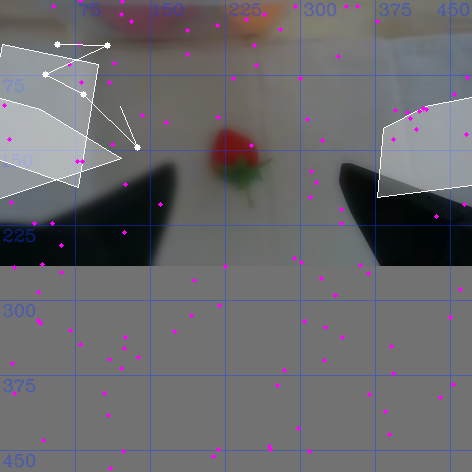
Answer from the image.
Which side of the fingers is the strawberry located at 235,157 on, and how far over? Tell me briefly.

0.012 metres to the left to line up with the strawberry located at 235,157.

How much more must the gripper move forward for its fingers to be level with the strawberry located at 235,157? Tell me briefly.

0.040 metres from the fingertips.

